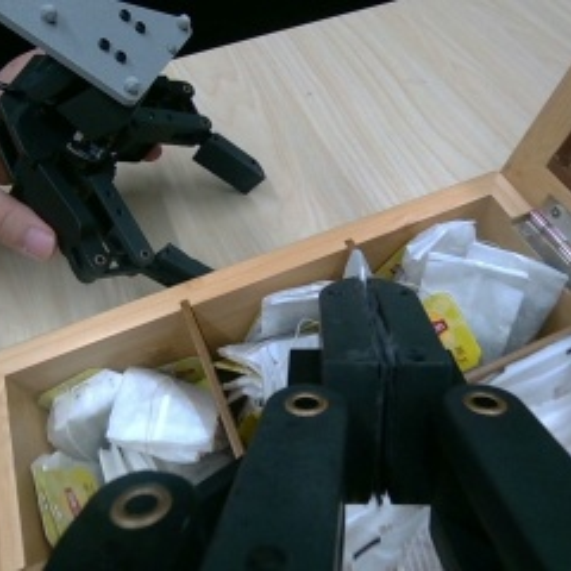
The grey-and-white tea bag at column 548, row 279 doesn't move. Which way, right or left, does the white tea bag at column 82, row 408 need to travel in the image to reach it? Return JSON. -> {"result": "right"}
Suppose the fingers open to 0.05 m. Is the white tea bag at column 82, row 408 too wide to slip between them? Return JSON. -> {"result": false}
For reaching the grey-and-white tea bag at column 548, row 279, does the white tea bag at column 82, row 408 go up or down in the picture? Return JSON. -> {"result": "up"}
